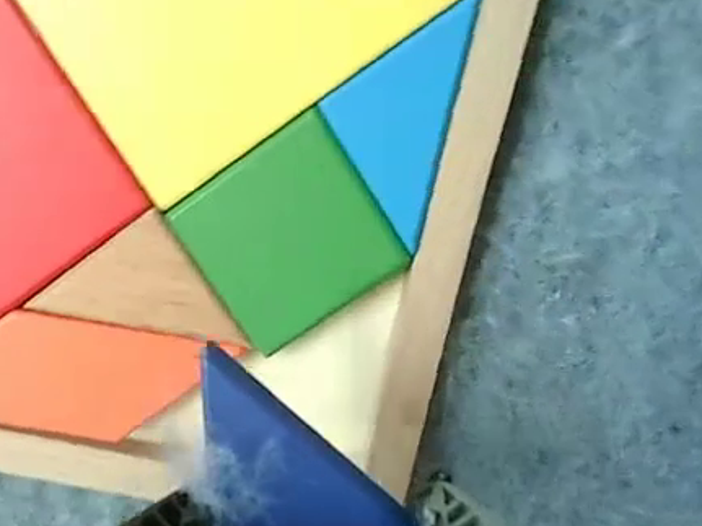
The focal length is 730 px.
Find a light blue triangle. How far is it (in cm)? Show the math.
Position in the image: (403, 119)
Edge pixels: (332, 92), (447, 122)
Size in pixels = sqrt((447 - 332)**2 + (122 - 92)**2) = 119 px
True size ~ 2.1 cm
Distance from the camera = focal length * true size / size in pixels = 730 * 2.1 / 119 = 12.9 cm
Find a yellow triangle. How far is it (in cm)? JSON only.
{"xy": [207, 56], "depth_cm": 12.8}
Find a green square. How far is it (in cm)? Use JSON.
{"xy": [287, 223], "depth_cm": 13.6}
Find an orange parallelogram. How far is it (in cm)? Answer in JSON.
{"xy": [62, 375], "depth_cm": 15.1}
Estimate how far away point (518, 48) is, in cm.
12.4
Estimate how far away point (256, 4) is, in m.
0.12
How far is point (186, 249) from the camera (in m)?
0.14
